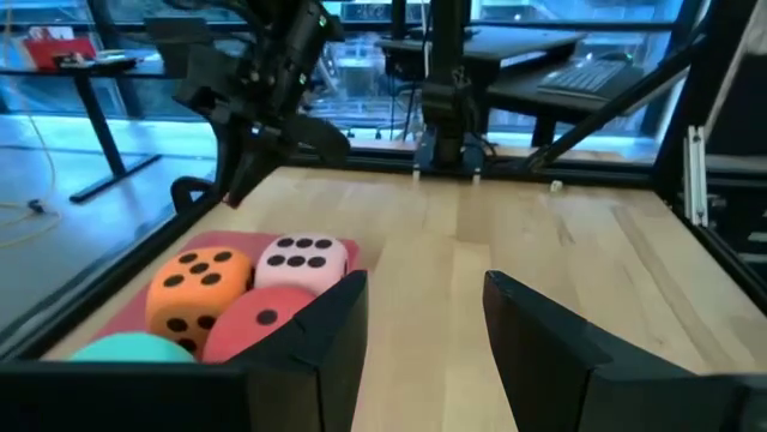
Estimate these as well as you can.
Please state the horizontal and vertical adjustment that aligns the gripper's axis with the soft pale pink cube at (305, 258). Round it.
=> left by 9 cm / down by 10 cm
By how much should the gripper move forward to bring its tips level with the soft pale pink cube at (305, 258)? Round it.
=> 22 cm
